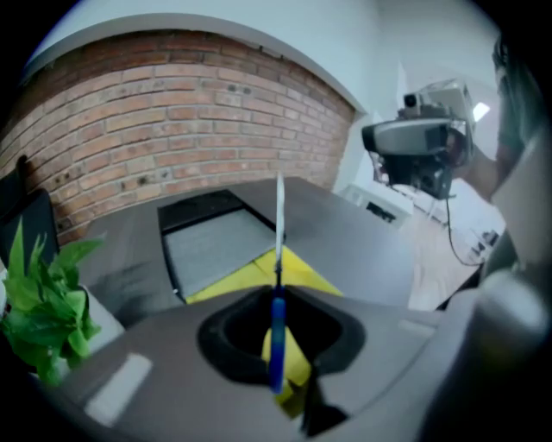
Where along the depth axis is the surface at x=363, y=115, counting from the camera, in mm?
811

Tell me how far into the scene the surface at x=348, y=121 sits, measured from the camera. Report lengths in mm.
881

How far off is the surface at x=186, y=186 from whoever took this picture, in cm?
47.4

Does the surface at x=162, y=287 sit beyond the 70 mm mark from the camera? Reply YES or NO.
YES

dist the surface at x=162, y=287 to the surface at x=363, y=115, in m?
1.548

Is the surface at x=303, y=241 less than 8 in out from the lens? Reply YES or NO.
NO

